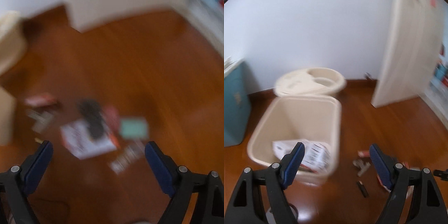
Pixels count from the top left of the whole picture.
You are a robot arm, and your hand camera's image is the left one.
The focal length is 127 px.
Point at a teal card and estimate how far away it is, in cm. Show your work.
Pixel: (133, 128)
Edge pixels: (134, 117), (134, 140)
Span in the image = 140 - 117 = 23 px
Physical span ≈ 6.9 cm
Distance from the camera = focal length * physical span / span in the image = 127 * 6.9 / 23 = 38.1 cm
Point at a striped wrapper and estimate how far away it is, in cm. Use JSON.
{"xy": [126, 158], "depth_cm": 33.7}
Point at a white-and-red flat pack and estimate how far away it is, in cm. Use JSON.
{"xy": [83, 142], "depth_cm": 35.5}
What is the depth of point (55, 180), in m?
0.324
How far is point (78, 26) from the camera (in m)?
0.483
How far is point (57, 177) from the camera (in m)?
0.327
